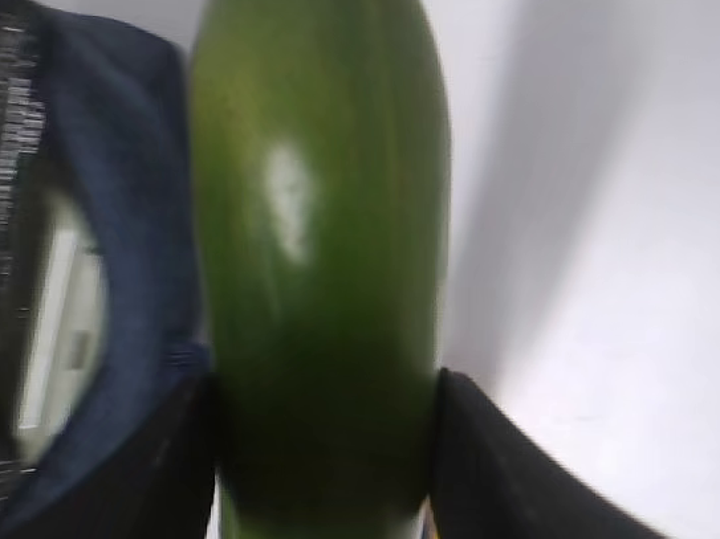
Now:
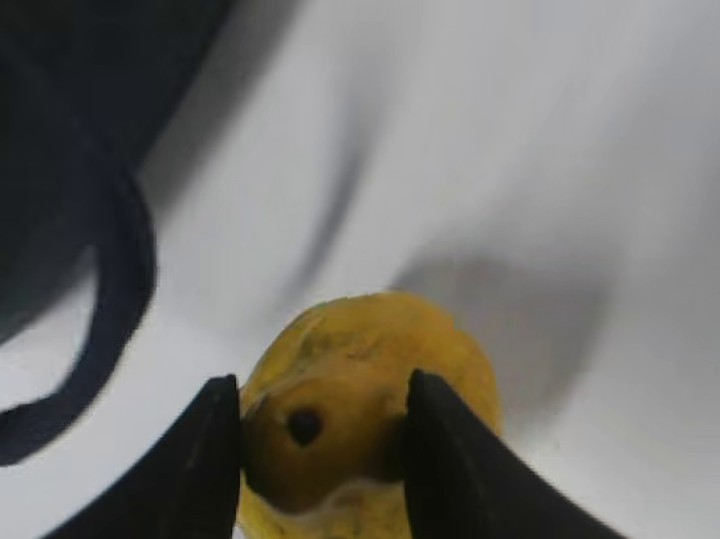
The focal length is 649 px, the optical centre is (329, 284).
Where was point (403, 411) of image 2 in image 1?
moved
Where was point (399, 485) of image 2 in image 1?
moved
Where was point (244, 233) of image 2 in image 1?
hidden
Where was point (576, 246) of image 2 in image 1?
[456, 292]
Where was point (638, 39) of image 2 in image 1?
[473, 135]
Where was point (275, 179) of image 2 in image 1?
hidden
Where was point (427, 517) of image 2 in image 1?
on the gripper
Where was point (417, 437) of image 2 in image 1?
on the gripper
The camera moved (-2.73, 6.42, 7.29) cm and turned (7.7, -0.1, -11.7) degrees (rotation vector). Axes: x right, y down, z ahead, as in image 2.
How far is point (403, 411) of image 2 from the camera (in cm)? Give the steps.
In image 1: it moved, so can't triangulate
Estimated depth: about 11.7 cm
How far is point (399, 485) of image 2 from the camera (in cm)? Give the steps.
In image 1: it moved, so can't triangulate
Estimated depth: about 11.8 cm
